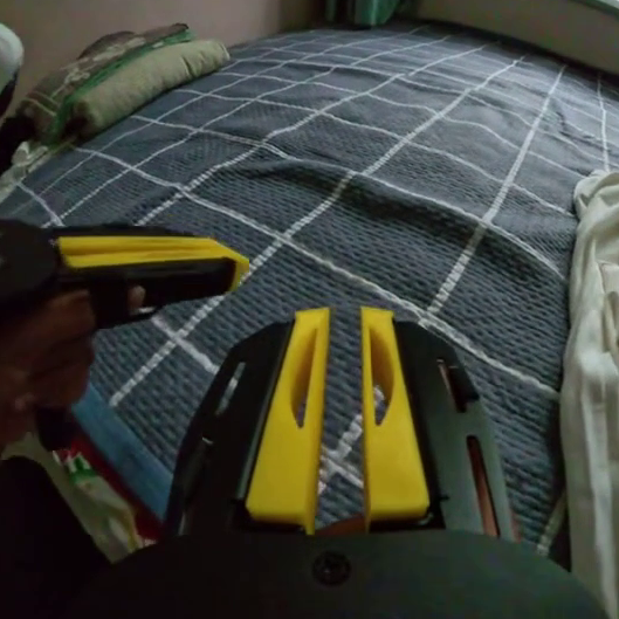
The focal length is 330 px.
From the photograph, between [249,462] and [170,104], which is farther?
[170,104]

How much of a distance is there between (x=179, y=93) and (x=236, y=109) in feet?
0.93

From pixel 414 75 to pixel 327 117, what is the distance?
1.247ft

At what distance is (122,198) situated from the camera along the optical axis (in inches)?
17.16

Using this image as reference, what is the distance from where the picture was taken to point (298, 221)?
0.37 meters

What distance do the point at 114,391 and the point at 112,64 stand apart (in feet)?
2.78

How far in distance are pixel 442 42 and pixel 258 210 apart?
50.50 inches

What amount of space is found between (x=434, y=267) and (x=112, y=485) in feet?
1.16

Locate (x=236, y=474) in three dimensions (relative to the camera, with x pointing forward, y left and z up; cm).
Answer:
(6.6, 1.7, -3.5)

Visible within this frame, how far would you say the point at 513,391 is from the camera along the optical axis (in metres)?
0.24

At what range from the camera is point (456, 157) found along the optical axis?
1.452ft

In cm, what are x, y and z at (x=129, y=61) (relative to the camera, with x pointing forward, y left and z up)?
(64.7, 48.8, 63.0)

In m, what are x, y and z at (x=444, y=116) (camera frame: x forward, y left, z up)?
(0.531, -0.246, 0.373)

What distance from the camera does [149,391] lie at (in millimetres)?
260

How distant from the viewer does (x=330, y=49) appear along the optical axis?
2.976 ft

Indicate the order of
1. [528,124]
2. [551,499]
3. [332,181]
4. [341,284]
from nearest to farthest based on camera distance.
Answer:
[551,499]
[341,284]
[332,181]
[528,124]

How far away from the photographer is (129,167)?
0.50 m

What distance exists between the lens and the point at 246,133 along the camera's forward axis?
510 mm

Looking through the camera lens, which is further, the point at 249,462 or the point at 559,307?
the point at 559,307

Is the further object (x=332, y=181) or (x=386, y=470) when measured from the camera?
(x=332, y=181)

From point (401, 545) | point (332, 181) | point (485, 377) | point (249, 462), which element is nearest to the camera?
point (401, 545)

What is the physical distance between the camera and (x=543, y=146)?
1.571 ft

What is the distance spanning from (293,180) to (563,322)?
1.211 ft
